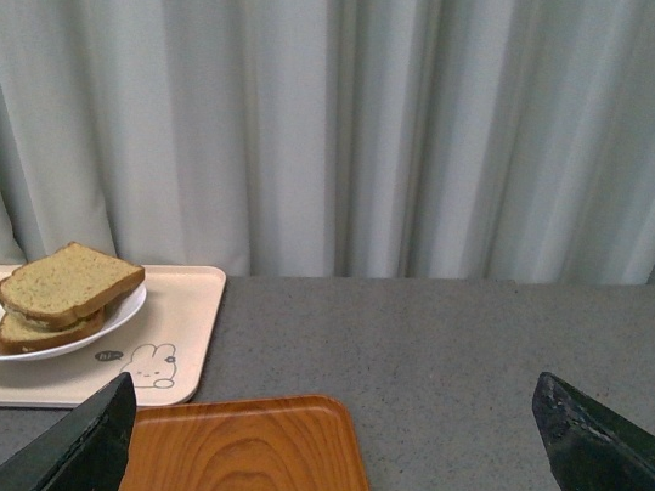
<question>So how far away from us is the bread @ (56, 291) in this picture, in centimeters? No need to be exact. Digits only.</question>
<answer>52</answer>
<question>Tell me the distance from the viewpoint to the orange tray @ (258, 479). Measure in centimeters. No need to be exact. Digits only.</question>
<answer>41</answer>
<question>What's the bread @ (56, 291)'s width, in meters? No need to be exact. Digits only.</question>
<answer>0.13</answer>
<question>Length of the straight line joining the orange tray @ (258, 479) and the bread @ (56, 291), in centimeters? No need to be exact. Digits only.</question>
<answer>30</answer>
